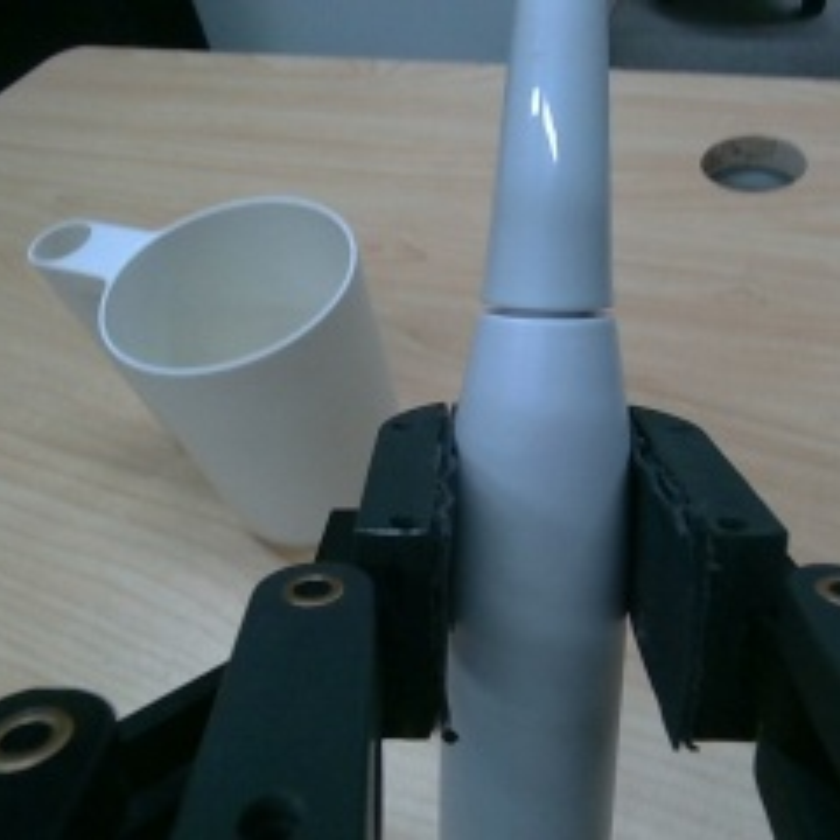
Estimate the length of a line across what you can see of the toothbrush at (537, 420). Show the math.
Actual size ≈ 2.0 cm
Endpoints: (456, 417), (627, 424)
Size in pixels = √((627 − 456)² + (424 − 417)²) = 171 px
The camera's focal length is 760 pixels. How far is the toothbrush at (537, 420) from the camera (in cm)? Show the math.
Depth = focal length × actual size ÷ size in pixels = 760 × 2.0 ÷ 171 = 8.9 cm
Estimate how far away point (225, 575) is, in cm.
26.9
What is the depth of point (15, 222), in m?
0.450
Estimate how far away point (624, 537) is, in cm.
9.3
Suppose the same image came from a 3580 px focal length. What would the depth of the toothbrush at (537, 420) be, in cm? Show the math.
Depth = focal length × actual size ÷ size in pixels = 3580 × 2.0 ÷ 171 = 41.9 cm
